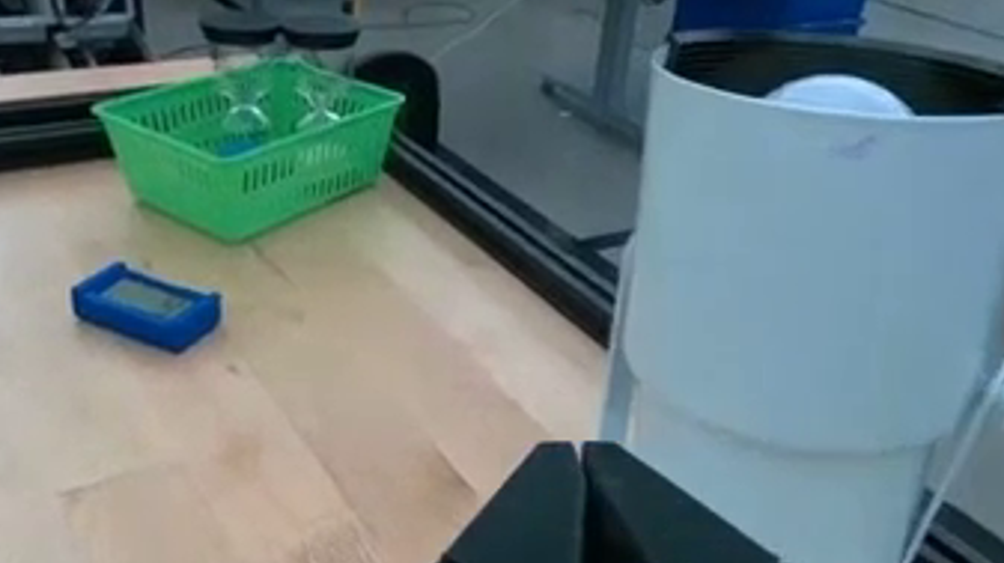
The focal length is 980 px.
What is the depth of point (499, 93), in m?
3.235
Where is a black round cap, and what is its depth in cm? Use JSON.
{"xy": [227, 25], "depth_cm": 59.1}
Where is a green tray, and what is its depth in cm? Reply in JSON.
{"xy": [233, 186], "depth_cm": 51.7}
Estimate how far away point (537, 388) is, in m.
0.447
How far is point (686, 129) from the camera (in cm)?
24.8
